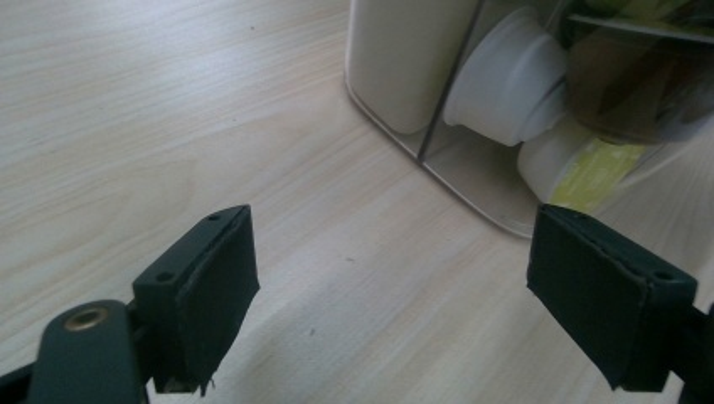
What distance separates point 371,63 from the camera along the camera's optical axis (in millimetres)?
168

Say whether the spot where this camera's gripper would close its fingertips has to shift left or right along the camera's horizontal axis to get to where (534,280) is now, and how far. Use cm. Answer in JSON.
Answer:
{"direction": "right", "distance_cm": 3.6}

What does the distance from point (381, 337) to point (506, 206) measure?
8.6 cm

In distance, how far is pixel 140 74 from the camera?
18.9 centimetres

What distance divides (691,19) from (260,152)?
15.3 cm

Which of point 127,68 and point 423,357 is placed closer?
point 423,357

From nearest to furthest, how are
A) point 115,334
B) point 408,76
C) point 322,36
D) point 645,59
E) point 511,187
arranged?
point 115,334, point 645,59, point 408,76, point 511,187, point 322,36

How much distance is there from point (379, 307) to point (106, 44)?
0.662 ft

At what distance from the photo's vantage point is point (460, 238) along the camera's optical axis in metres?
0.16

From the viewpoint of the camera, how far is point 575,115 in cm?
11.9

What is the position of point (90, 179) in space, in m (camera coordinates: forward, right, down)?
(0.151, -0.111, -0.009)

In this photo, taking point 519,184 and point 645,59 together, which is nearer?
point 645,59

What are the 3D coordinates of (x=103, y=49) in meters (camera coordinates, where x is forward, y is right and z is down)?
(0.196, -0.136, -0.082)

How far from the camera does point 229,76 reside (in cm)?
19.7

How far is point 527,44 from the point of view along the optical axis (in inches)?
5.03

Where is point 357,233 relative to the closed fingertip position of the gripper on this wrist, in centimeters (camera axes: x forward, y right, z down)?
(4.2, -1.0, 0.7)

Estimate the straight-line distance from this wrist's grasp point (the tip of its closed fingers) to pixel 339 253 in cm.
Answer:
4.2

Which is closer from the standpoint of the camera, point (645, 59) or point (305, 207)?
point (645, 59)

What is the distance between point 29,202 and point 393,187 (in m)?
0.15

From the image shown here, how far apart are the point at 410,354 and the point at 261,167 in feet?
0.33

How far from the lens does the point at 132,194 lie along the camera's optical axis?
15.0cm

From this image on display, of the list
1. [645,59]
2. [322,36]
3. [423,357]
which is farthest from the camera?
[322,36]

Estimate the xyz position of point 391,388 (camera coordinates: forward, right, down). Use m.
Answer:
(0.123, 0.012, 0.063)

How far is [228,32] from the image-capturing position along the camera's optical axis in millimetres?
218

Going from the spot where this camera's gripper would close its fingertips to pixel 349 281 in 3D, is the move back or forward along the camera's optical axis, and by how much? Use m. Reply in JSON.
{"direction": "forward", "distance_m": 0.029}

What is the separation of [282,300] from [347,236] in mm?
37

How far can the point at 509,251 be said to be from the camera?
0.16 meters
